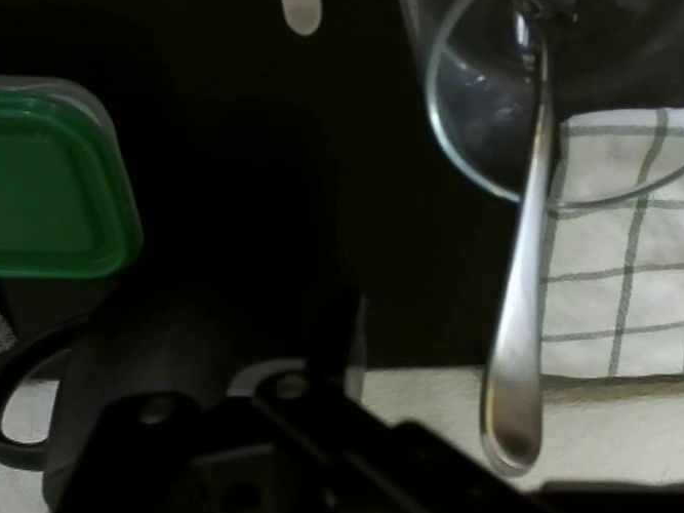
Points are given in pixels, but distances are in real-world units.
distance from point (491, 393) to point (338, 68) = 161mm
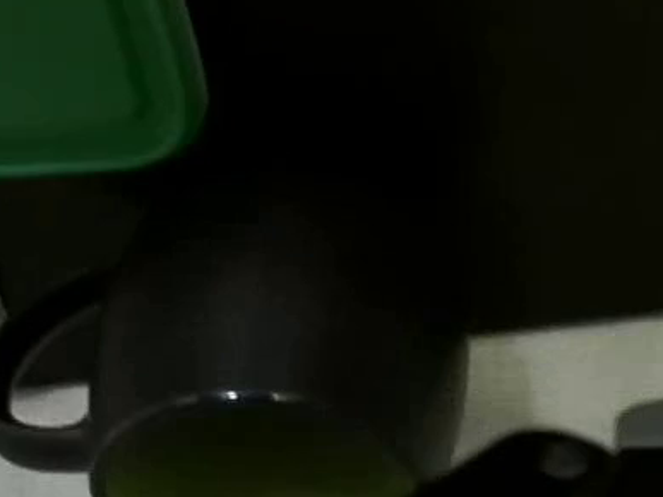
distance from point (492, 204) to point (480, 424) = 77mm
